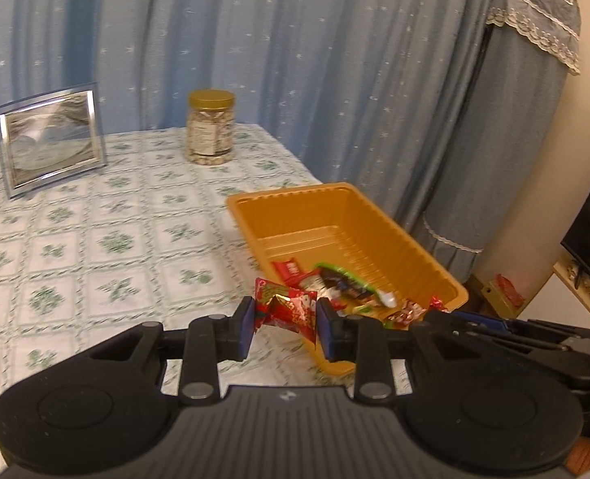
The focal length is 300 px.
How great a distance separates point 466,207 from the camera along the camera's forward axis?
1.145 metres

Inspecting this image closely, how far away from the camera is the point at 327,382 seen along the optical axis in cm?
28.2

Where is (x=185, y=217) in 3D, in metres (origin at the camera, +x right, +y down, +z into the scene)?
(-0.166, -0.033, 0.441)

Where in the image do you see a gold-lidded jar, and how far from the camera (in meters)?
(210,126), 0.536 meters

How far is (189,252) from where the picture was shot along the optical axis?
0.391m

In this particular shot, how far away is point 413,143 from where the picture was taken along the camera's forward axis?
1.196 m

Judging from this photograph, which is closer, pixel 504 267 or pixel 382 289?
pixel 382 289

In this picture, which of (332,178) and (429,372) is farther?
(332,178)

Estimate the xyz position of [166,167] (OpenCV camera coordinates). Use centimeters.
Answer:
(-25.1, -13.9, 54.7)

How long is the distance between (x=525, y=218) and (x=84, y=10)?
75.76 inches

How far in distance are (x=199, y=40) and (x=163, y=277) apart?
0.674 meters

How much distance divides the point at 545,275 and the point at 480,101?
92.2cm

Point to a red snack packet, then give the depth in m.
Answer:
[289,308], 0.147 m

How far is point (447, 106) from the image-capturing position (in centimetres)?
110.6

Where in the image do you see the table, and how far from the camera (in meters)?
(92, 237), 0.365 meters

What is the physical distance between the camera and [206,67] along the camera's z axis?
71.7cm

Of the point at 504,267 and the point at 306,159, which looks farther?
the point at 504,267

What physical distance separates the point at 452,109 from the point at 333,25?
644mm

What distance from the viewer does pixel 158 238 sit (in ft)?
1.302

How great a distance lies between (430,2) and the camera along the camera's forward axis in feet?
2.743
